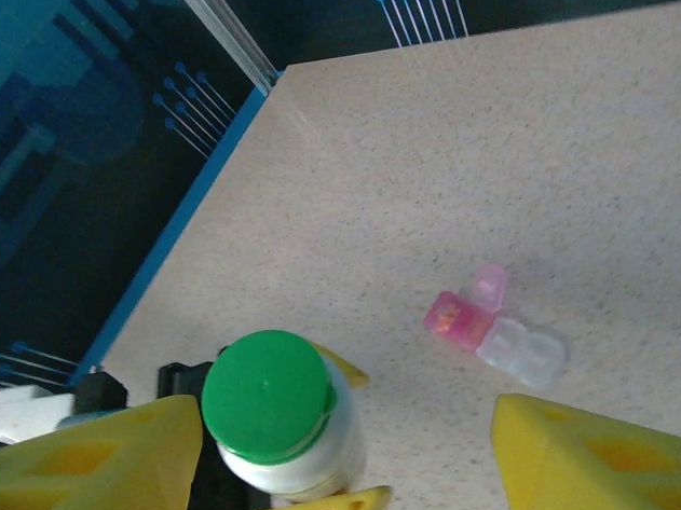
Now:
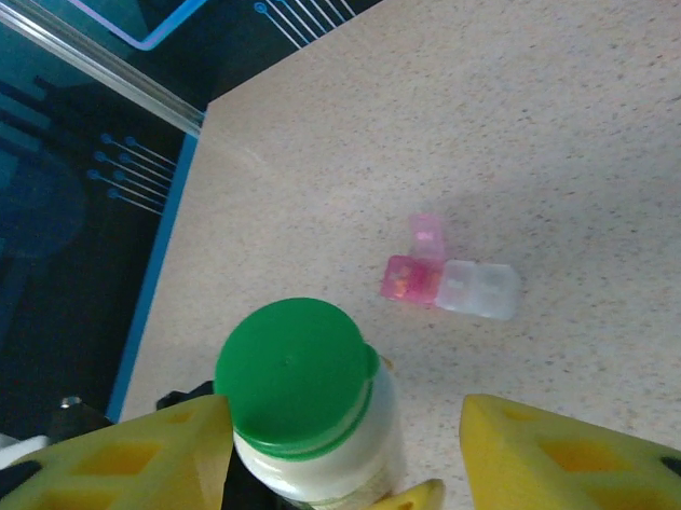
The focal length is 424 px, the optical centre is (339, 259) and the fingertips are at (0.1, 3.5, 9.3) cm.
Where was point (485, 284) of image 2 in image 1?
[529, 351]
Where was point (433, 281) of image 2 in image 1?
[476, 329]
